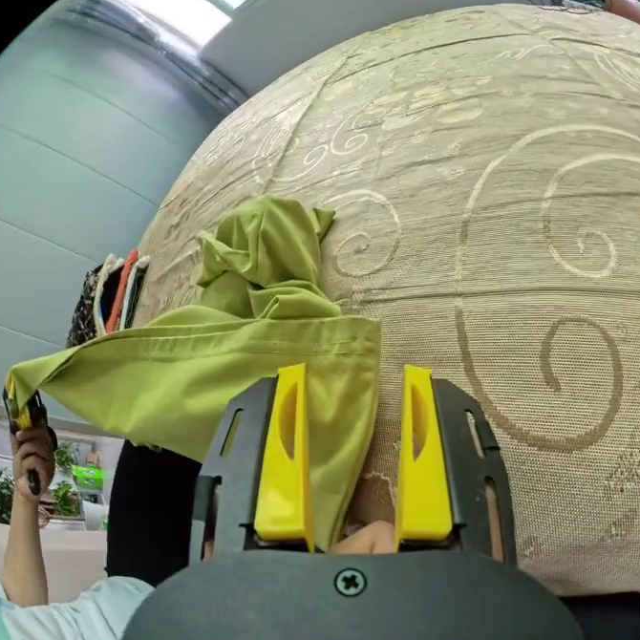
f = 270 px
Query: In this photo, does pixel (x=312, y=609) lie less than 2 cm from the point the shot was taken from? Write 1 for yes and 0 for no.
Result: 0
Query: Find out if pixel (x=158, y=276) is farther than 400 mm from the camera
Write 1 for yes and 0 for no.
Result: 1
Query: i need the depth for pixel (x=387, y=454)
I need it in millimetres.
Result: roughly 158 mm
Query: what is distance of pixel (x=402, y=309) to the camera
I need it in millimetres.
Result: roughly 199 mm
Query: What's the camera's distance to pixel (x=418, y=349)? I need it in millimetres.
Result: roughly 177 mm
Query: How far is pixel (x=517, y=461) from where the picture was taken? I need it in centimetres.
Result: roughly 10.8 cm
